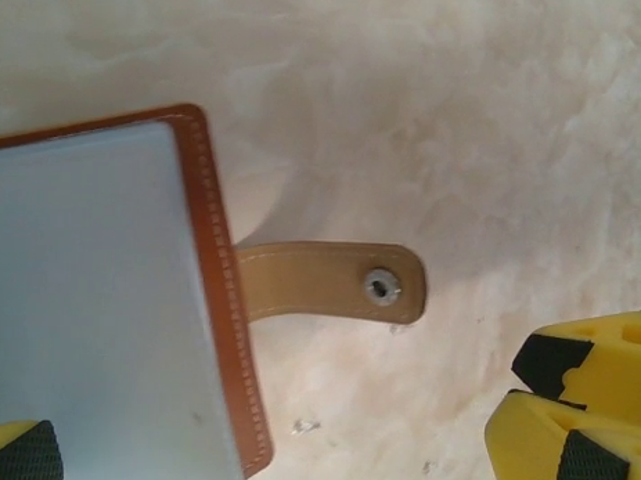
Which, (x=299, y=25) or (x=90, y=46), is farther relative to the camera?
(x=299, y=25)

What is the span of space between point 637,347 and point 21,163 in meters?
0.147

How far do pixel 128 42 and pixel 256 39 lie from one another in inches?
1.44

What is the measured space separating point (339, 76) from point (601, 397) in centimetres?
11.7

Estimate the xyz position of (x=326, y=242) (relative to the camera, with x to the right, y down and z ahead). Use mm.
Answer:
(2, 1, 156)

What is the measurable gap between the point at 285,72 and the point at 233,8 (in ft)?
0.074

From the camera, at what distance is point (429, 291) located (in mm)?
213

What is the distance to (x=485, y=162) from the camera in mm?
228

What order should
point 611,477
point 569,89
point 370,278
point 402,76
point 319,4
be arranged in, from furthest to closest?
point 569,89, point 402,76, point 319,4, point 370,278, point 611,477

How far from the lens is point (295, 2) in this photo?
15.4 centimetres

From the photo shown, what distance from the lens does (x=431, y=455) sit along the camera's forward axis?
0.745ft

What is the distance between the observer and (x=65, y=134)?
11.6 centimetres

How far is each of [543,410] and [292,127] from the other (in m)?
0.098

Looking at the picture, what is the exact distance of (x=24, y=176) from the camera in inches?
3.95

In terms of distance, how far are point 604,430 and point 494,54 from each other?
0.572ft

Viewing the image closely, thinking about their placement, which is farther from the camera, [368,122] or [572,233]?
[572,233]

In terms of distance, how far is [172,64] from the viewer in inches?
5.16

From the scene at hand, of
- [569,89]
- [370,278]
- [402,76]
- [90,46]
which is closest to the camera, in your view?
[90,46]

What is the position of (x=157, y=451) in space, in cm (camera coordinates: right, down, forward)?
(-3.9, 5.0, 12.7)

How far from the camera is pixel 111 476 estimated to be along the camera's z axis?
120mm

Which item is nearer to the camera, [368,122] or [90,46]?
[90,46]

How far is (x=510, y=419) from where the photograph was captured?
4.61 inches

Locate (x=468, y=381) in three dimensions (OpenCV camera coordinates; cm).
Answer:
(6.5, 6.2, 24.0)
